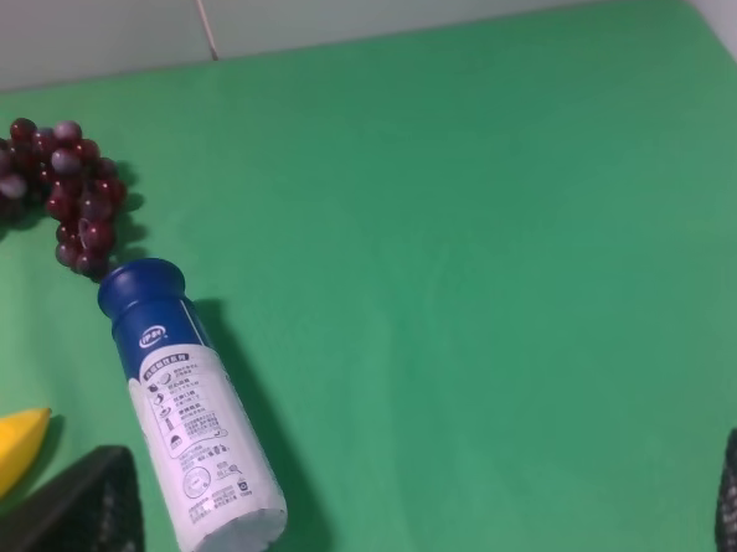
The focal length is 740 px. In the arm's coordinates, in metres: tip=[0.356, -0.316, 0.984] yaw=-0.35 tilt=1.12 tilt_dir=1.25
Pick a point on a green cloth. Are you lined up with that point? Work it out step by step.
Green cloth: pixel (496, 290)
Where the gripper would land, going straight down: below the picture
Error right in the picture ~ 0.041 m
Error up in the picture ~ 0.237 m
Picture right, in the arm's axes = (cos(yaw), sin(yaw)) = (cos(-0.35), sin(-0.35)) = (0.939, -0.343)
Picture up, in the arm's axes = (-sin(yaw), cos(yaw)) = (0.343, 0.939)
Move = error right * picture right + error up * picture up = 0.041 * (0.939, -0.343) + 0.237 * (0.343, 0.939) = (0.120, 0.208) m
Target = tip + move = (0.356, -0.316) + (0.120, 0.208) = (0.476, -0.108) m
Distance to move = sqrt(0.120**2 + 0.208**2) = 0.240 m
Lined up (within 0.02 m)? 0.240 >= 0.02, so no
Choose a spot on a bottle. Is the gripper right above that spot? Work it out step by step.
Bottle: pixel (189, 419)
Where the gripper would land, going straight down: below the picture
Error right in the picture ~ -0.115 m
Error up in the picture ~ 0.132 m
Picture right, in the arm's axes = (cos(yaw), sin(yaw)) = (cos(-0.35), sin(-0.35)) = (0.939, -0.343)
Picture up, in the arm's axes = (-sin(yaw), cos(yaw)) = (0.343, 0.939)
Move = error right * picture right + error up * picture up = -0.115 * (0.939, -0.343) + 0.132 * (0.343, 0.939) = (-0.063, 0.163) m
Target = tip + move = (0.356, -0.316) + (-0.063, 0.163) = (0.293, -0.153) m
Distance to move = sqrt((-0.063)**2 + 0.163**2) = 0.175 m
Lined up (within 0.02 m)? 0.175 >= 0.02, so no
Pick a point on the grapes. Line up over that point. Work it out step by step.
Grapes: pixel (65, 192)
Where the gripper would land, going straight down: below the picture
Error right in the picture ~ -0.226 m
Error up in the picture ~ 0.308 m
Picture right, in the arm's axes = (cos(yaw), sin(yaw)) = (cos(-0.35), sin(-0.35)) = (0.939, -0.343)
Picture up, in the arm's axes = (-sin(yaw), cos(yaw)) = (0.343, 0.939)
Move = error right * picture right + error up * picture up = -0.226 * (0.939, -0.343) + 0.308 * (0.343, 0.939) = (-0.107, 0.367) m
Target = tip + move = (0.356, -0.316) + (-0.107, 0.367) = (0.249, 0.051) m
Distance to move = sqrt((-0.107)**2 + 0.367**2) = 0.382 m
Lined up already (within 0.02 m)? 0.382 >= 0.02, so no
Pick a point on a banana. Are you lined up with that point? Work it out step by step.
Banana: pixel (19, 447)
Where the gripper would land, going straight down: below the picture
Error right in the picture ~ -0.210 m
Error up in the picture ~ 0.137 m
Picture right, in the arm's axes = (cos(yaw), sin(yaw)) = (cos(-0.35), sin(-0.35)) = (0.939, -0.343)
Picture up, in the arm's axes = (-sin(yaw), cos(yaw)) = (0.343, 0.939)
Move = error right * picture right + error up * picture up = -0.210 * (0.939, -0.343) + 0.137 * (0.343, 0.939) = (-0.150, 0.201) m
Target = tip + move = (0.356, -0.316) + (-0.150, 0.201) = (0.206, -0.115) m
Distance to move = sqrt((-0.150)**2 + 0.201**2) = 0.251 m
Lined up (within 0.02 m)? 0.251 >= 0.02, so no
